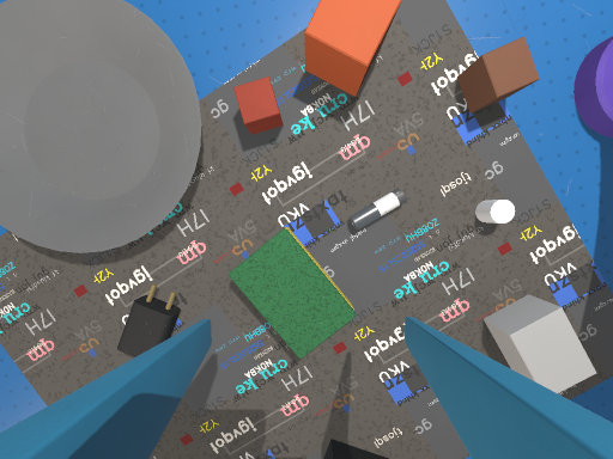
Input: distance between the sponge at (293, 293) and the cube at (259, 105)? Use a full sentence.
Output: The actual distance between the sponge at (293, 293) and the cube at (259, 105) is close to 157 millimeters.
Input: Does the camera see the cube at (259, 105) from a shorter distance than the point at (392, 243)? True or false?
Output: true
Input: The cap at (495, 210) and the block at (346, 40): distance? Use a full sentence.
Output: The vector from the cap at (495, 210) to the block at (346, 40) has a length of 180 millimeters.
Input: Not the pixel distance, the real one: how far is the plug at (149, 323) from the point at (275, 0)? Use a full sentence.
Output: distance from the plug at (149, 323) to the point at (275, 0) is roughly 307 millimeters
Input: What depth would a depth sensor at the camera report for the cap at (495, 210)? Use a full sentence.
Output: The cap at (495, 210) has a depth from the camera of 218 millimeters.
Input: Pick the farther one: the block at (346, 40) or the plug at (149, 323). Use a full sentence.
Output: Of the two, the block at (346, 40) and the plug at (149, 323), the farther is the plug.
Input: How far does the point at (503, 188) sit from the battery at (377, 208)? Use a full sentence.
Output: Measured point to point, the battery at (377, 208) and the point at (503, 188) are 121 millimeters apart.
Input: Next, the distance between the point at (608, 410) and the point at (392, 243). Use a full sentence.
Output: The direct distance between the point at (608, 410) and the point at (392, 243) works out to 272 millimeters.
